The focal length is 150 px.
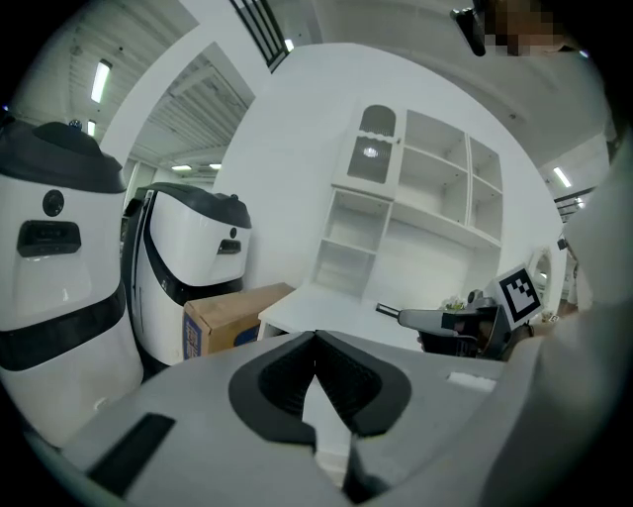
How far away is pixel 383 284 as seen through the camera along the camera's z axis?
845 millimetres

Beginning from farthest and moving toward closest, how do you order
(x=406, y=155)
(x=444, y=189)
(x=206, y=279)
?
(x=444, y=189)
(x=406, y=155)
(x=206, y=279)

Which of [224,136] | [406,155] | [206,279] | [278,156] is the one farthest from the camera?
[224,136]

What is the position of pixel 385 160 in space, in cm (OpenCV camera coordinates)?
(33.3, -44.8, 61.0)

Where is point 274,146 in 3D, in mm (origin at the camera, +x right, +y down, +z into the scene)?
(-336, -881, 1036)

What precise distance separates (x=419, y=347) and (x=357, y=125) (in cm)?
102.8

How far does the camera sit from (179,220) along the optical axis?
1.487 ft

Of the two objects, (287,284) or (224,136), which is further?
(224,136)

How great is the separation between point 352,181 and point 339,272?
524 millimetres

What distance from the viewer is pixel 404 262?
2.703 feet

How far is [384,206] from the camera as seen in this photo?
668mm

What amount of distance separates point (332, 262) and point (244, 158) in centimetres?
115.7

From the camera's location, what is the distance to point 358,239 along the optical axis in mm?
888

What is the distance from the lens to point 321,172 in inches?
37.15

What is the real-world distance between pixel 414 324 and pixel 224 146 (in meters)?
4.318

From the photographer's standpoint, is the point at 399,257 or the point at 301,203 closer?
the point at 399,257

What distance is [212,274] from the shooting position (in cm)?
58.5

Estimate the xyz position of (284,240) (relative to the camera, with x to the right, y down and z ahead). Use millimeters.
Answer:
(-213, -96, 993)

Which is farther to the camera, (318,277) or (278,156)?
(278,156)

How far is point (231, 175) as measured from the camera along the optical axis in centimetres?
112.2

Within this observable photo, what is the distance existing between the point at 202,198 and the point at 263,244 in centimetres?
55.6

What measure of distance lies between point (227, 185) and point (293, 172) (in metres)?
0.618

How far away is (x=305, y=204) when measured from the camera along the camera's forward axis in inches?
38.02
